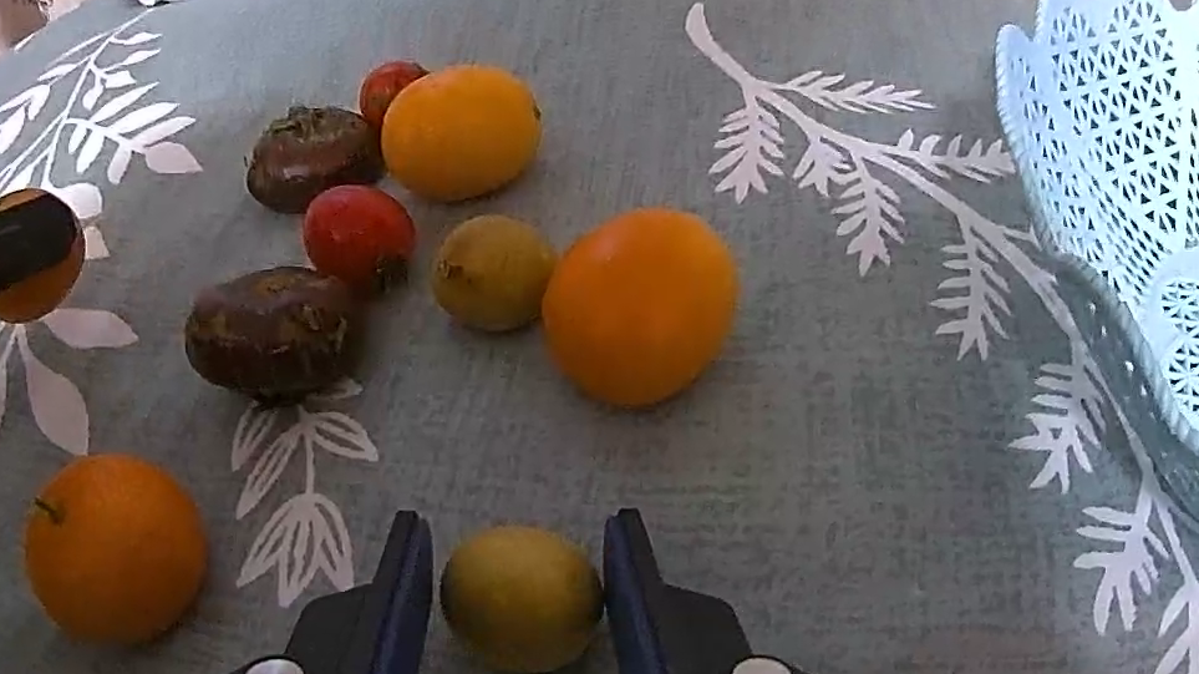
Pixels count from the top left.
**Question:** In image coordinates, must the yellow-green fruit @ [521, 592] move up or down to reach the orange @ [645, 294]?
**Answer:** up

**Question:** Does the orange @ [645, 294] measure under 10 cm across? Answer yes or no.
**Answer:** yes

